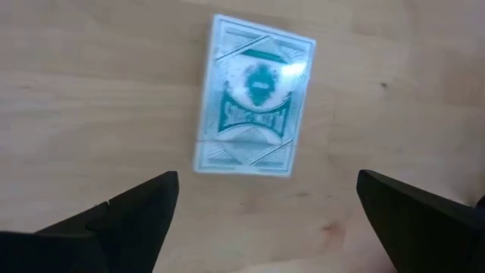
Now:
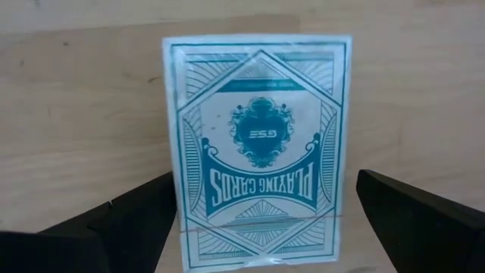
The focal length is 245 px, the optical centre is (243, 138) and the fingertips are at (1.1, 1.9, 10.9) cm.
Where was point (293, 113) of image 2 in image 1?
[279, 76]
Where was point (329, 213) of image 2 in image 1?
[289, 143]
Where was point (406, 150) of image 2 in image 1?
[335, 118]
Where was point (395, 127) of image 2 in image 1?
[331, 102]
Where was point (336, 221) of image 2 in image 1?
[292, 149]
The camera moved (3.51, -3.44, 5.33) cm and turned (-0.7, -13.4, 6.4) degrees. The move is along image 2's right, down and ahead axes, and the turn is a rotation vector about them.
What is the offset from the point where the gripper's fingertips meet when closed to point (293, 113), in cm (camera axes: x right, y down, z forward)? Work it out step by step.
Match in image 1: (279, 76)
Lens distortion: small
Without the rotation = (279, 76) rotated by (0.7, 13.4, -6.4) degrees = (333, 62)
Shift in y = 62 - 113 = -51 px
Pixels from centre = 62 - 138 = -76 px
Depth = (focal length * move down - pixels from centre * move ahead) / shift = (245 * (-3.44) - (-76) * 5.33) / (-51) = (-842.8 - (-405.08)) / (-51) = -437.72 / (-51) = 8.6 cm
Right of the camera = (x - centre x) * depth / focal length = (293 - 243) * 8.6 / 245 = 1.8 cm
Down from the camera = (y - centre y) * depth / focal length = (113 - 138) * 8.6 / 245 = -0.9 cm
From the fingertips = (right, down, depth) - fingertips = (1.8, -0.9, 8.6) - (1.1, 1.9, 10.9) = (0.7, -2.8, -2.3) cm
Between the fingers? no
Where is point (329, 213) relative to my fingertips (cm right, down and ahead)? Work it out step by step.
Match in image 1: (289, 143)
Lens distortion: small
Without the rotation = (289, 143) rotated by (0.7, 13.4, -6.4) degrees = (352, 131)
Shift in y = 131 - 213 = -82 px
Pixels from centre = 131 - 138 = -7 px
Depth = (focal length * move down - pixels from centre * move ahead) / shift = (245 * (-3.44) - (-7) * 5.33) / (-82) = (-842.8 - (-37.31)) / (-82) = -805.49 / (-82) = 9.8 cm
Right of the camera = (x - centre x) * depth / focal length = (329 - 243) * 9.8 / 245 = 3.4 cm
Down from the camera = (y - centre y) * depth / focal length = (213 - 138) * 9.8 / 245 = 3.0 cm
From the fingertips = (right, down, depth) - fingertips = (3.4, 3.0, 9.8) - (1.1, 1.9, 10.9) = (2.3, 1.1, -1.1) cm
Between the fingers? maybe
